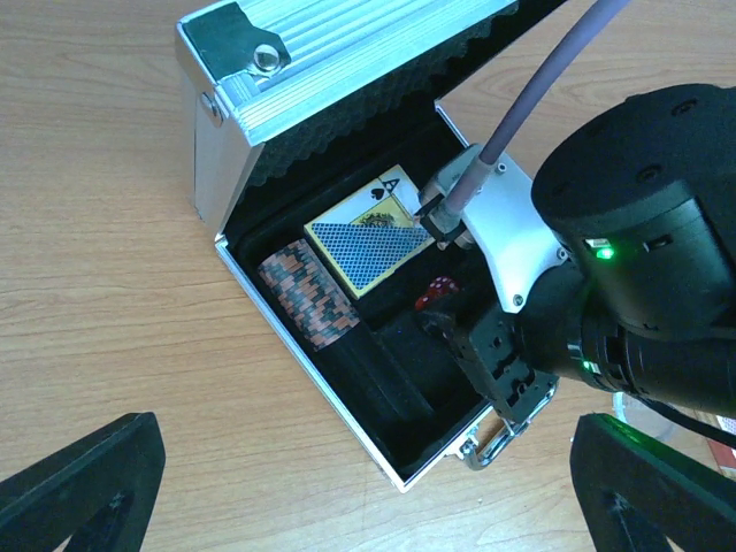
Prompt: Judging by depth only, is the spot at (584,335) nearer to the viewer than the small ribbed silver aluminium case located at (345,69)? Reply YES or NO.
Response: NO

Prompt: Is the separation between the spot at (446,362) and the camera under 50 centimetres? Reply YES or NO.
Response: YES

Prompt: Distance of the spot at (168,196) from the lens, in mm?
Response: I'd estimate 325 millimetres.

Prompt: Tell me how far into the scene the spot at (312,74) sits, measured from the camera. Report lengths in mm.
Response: That's 103 millimetres.

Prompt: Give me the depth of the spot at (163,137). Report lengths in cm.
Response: 33.3 centimetres.

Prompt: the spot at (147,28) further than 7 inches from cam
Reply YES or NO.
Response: YES

